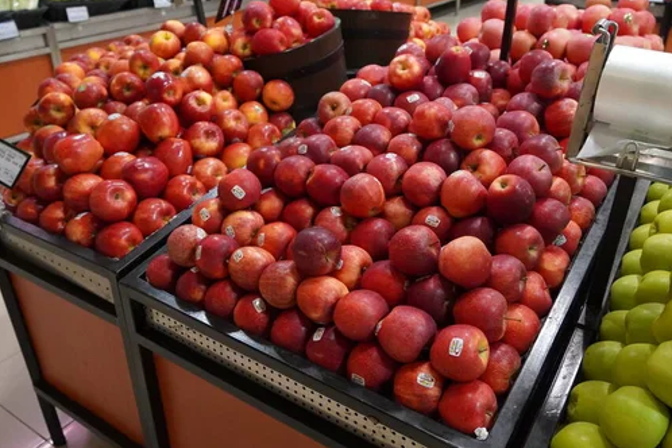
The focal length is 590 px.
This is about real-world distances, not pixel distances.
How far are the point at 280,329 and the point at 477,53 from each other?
1.11m

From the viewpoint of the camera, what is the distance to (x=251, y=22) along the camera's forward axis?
2.26 meters

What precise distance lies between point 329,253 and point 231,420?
0.56 m

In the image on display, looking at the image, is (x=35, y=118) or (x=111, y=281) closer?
(x=111, y=281)

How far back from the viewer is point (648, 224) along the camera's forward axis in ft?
5.27

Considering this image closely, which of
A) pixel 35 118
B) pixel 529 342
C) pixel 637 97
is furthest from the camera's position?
pixel 35 118

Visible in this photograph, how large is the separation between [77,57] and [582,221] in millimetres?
2142

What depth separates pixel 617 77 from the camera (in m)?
1.03

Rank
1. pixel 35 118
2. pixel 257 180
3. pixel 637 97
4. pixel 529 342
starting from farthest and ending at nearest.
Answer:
pixel 35 118
pixel 257 180
pixel 529 342
pixel 637 97

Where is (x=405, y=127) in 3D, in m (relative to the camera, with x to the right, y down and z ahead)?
(0.19, -0.27, 1.65)

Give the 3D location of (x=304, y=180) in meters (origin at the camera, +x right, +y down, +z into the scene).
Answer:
(-0.08, -0.11, 1.51)

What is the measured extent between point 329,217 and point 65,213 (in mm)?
836

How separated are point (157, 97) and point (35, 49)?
281 centimetres

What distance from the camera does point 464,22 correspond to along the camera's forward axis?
7.89 ft

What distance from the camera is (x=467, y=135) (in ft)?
4.77

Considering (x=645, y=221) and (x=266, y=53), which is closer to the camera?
(x=645, y=221)

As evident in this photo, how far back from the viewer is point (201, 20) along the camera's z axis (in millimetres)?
2591

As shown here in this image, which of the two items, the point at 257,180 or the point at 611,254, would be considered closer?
the point at 611,254

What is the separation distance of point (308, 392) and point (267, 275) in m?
0.26

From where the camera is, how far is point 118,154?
178 cm

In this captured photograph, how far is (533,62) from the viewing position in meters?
1.74

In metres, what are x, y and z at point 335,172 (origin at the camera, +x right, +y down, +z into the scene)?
(0.00, -0.13, 1.45)

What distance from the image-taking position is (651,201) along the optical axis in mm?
1767
